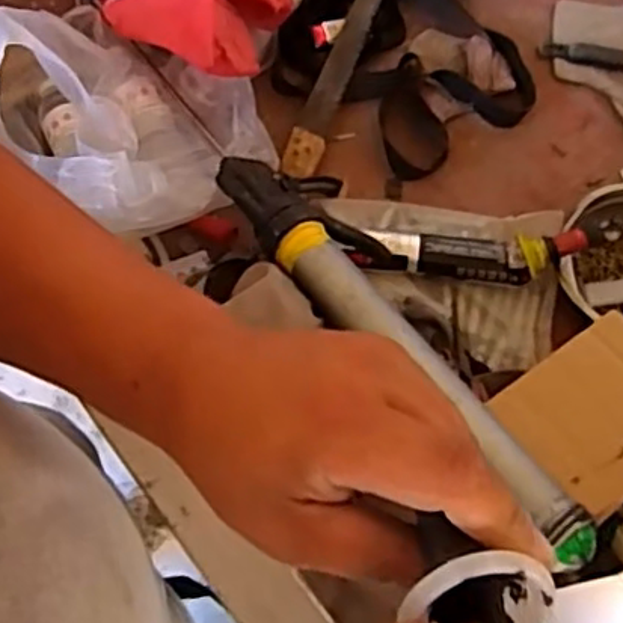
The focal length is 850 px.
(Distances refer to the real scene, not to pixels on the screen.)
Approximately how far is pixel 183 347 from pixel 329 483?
8.3 cm

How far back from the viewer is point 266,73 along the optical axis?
105.7cm

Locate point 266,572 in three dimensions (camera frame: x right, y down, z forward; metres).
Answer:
(-0.025, 0.136, 0.468)

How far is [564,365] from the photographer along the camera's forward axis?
783 mm

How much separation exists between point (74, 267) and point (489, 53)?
2.702 ft

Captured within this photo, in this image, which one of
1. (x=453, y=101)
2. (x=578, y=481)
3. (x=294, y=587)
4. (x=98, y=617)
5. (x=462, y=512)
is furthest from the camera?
(x=453, y=101)

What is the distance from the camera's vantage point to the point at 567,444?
74.9 centimetres

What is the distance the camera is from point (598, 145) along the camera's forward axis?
3.386ft

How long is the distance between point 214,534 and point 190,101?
2.054ft

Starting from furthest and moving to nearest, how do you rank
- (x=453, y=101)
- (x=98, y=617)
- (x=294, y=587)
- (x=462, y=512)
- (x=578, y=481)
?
1. (x=453, y=101)
2. (x=578, y=481)
3. (x=294, y=587)
4. (x=98, y=617)
5. (x=462, y=512)

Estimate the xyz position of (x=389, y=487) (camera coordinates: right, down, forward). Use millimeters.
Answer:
(26, 57, 292)

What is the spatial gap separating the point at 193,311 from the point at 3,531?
0.375 feet

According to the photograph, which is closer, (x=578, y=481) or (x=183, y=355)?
(x=183, y=355)

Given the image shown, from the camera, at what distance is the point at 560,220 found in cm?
96.3

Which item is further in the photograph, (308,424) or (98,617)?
(98,617)

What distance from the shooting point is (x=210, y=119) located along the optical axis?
3.139ft

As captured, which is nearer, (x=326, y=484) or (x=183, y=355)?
(x=326, y=484)

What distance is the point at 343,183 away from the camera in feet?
3.364

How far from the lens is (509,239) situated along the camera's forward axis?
0.966 metres

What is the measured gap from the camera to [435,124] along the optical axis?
1016 mm

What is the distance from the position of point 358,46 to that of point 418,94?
0.321 ft

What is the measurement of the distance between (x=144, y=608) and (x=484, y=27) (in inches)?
34.38

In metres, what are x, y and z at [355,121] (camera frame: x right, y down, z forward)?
(0.054, -0.239, 1.038)
